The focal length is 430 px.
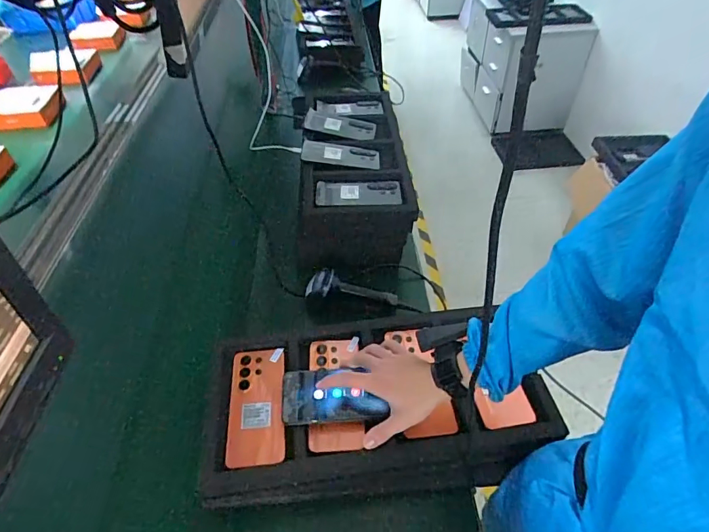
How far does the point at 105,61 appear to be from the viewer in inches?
67.53

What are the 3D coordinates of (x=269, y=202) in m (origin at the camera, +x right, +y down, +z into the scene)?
(-0.168, -0.127, 0.854)

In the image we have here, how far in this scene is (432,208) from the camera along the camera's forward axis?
7.498 ft

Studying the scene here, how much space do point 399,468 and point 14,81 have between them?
1.930 m

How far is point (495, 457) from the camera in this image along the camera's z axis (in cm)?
61.6

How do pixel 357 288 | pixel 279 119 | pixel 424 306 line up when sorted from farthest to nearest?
pixel 279 119, pixel 424 306, pixel 357 288

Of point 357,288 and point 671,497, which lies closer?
point 671,497

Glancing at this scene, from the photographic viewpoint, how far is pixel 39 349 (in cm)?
26.9

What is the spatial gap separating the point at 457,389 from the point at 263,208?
512 mm

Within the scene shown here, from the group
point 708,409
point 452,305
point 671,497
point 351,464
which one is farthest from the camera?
point 452,305

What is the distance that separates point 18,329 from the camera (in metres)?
0.252

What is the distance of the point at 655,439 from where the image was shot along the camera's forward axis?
0.325 meters

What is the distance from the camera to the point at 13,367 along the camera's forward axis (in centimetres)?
24.9

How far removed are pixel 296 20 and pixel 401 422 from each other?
59.54 inches

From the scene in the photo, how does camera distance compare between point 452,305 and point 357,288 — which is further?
point 452,305

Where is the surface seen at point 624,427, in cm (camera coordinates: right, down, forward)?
(21.5, 12.8, 35.7)

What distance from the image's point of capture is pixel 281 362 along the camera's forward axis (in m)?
0.696

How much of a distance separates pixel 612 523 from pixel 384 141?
2.662 ft

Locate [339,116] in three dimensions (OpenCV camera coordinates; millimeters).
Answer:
(-37, -378, 1074)

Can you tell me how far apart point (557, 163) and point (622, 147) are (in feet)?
2.578

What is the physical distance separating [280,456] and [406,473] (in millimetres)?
176

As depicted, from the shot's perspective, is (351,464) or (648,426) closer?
(648,426)

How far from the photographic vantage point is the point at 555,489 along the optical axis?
0.501 metres
